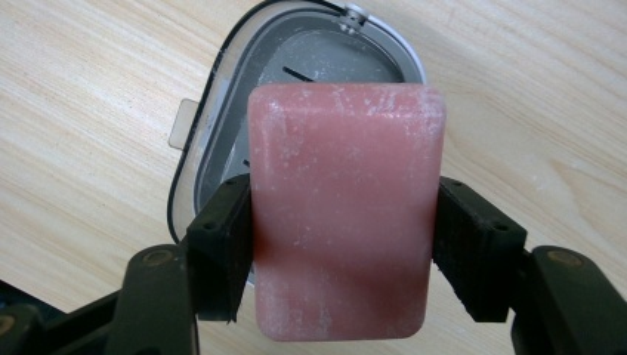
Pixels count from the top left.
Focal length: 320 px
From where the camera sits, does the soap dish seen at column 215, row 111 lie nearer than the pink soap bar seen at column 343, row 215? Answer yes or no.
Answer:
no
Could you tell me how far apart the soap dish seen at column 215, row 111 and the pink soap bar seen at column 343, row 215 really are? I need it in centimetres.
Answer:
approx. 10 centimetres
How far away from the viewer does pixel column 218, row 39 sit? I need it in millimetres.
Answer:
approx. 175 millimetres
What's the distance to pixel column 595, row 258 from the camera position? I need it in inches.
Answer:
approx. 7 inches
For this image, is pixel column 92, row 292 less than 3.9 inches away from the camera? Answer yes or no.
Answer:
no
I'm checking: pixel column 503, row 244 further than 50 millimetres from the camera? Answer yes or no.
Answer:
yes
